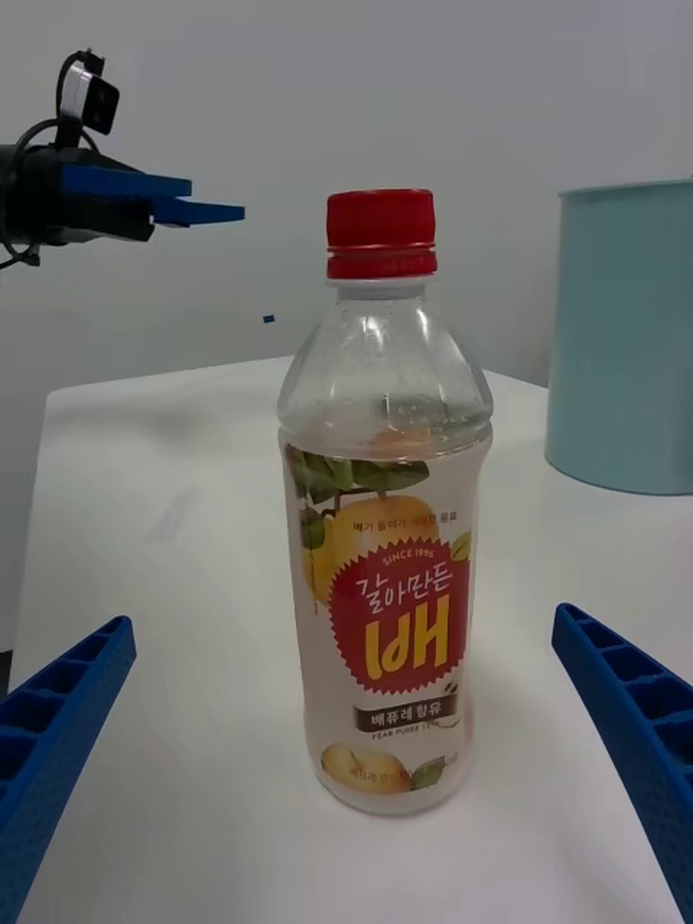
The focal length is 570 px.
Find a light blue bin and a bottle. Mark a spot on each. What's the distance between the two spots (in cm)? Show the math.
Light blue bin: at (621, 377), depth ≈ 41.5 cm
Bottle: at (383, 438), depth ≈ 15.6 cm
Difference across the image ≈ 20.3 cm
Depth difference = 41.5 − 15.6 = 25.9 cm
Total distance = √(difference across the image² + depth difference²) = √(20.3² + 25.9²) = 32.9 cm
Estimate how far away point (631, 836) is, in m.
0.193
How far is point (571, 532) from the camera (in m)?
0.389
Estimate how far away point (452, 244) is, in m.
1.596
